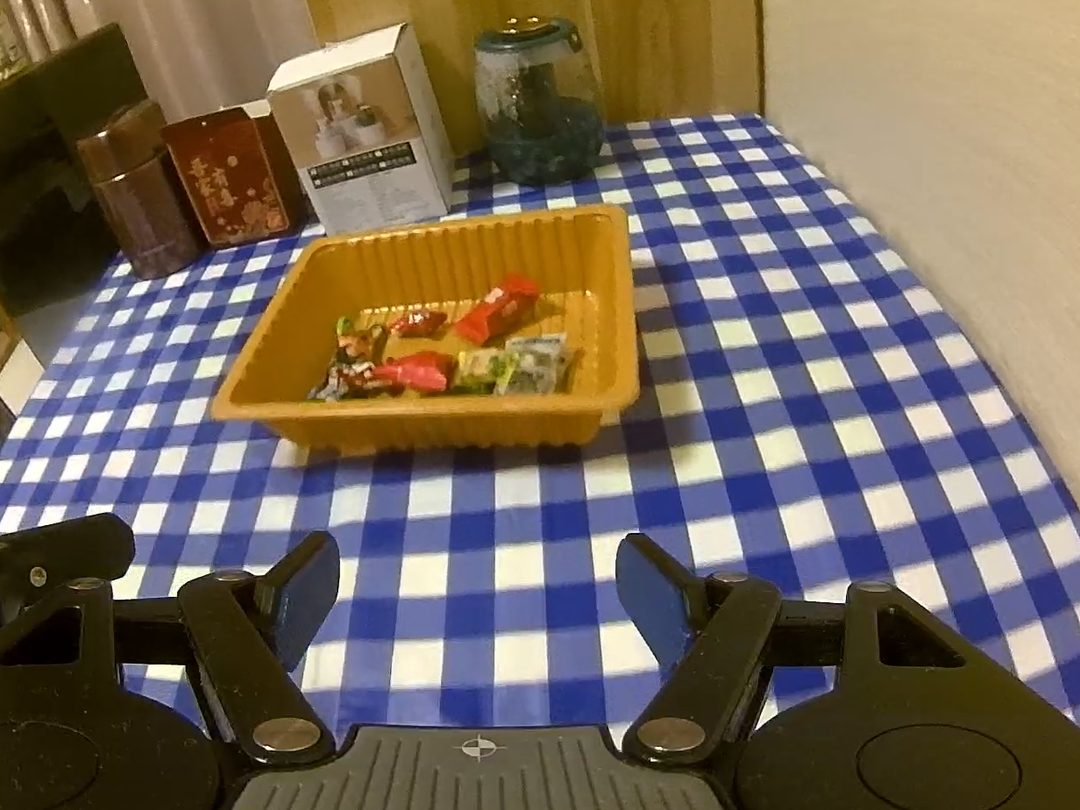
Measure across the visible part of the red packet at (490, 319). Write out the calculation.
Physical size ~ 6.7 cm
Edge pixels: (468, 340), (532, 282)
Apparent size = sqrt((532 - 468)**2 + (340 - 282)**2) = 86 px
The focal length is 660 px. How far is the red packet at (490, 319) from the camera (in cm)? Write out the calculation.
Distance = focal length * physical size / apparent size = 660 * 6.7 / 86 = 51.4 cm
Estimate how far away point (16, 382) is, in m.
1.128
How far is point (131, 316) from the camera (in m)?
0.669
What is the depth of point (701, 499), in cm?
36.5
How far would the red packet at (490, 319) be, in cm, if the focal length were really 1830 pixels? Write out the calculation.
Distance = focal length * physical size / apparent size = 1830 * 6.7 / 86 = 142.6 cm
